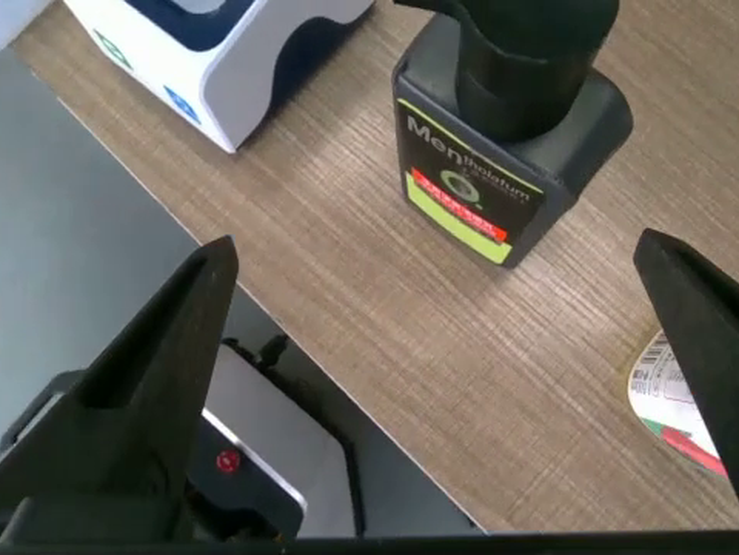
1. which is nearer, the bottle @ (511,139) or the spot at pixel (168,364)
Pretty sure it's the spot at pixel (168,364).
2. Looking at this photo, is the spot at pixel (724,330) farther from the camera than the spot at pixel (324,47)? True or false?
false
3. Quick one: depth of the spot at pixel (713,367)?
8.6 centimeters, roughly.
